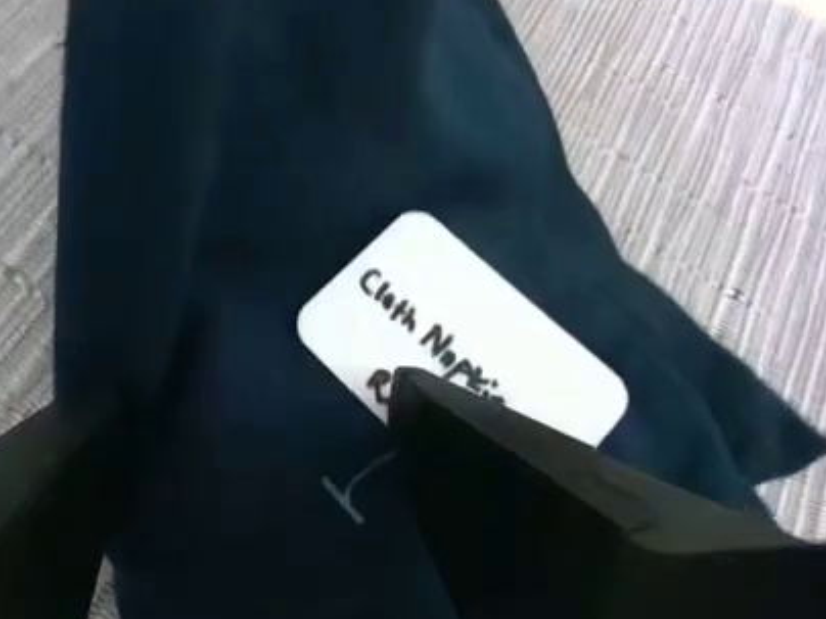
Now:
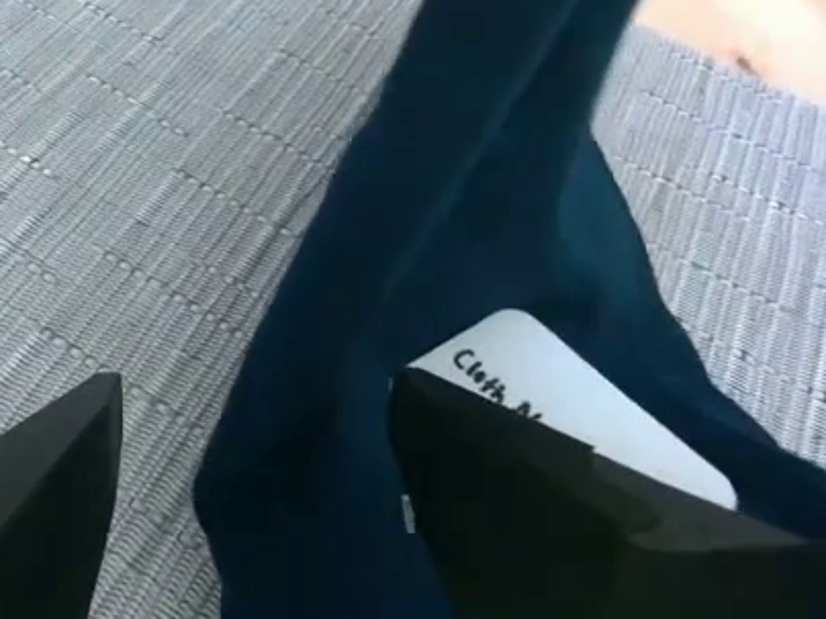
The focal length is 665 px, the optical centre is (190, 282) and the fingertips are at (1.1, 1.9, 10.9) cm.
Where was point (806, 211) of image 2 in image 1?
[745, 104]
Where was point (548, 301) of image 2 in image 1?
[446, 196]
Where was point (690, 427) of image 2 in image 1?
[605, 341]
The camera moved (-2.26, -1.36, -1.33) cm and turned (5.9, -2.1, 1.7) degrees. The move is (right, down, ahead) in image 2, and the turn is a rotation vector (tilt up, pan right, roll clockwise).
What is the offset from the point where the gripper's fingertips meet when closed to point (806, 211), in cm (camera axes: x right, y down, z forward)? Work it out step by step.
Same point in image 1: (745, 104)
Lens distortion: small
Without the rotation = (745, 104) rotated by (-5.9, 2.1, -1.7) degrees = (769, 155)
Shift in y = 155 - 211 = -56 px
Pixels from centre = 155 - 282 = -127 px
Depth = (focal length * move down - pixels from centre * move ahead) / shift = (665 * (-1.36) - (-127) * (-1.33)) / (-56) = (-904.4 - 168.91) / (-56) = -1073.31 / (-56) = 19.2 cm
Right of the camera: about 18.0 cm
Down from the camera: about -2.1 cm
From the fingertips = (right, down, depth) - fingertips = (18.0, -2.1, 19.2) - (1.1, 1.9, 10.9) = (16.9, -4.0, 8.3) cm
Between the fingers? no
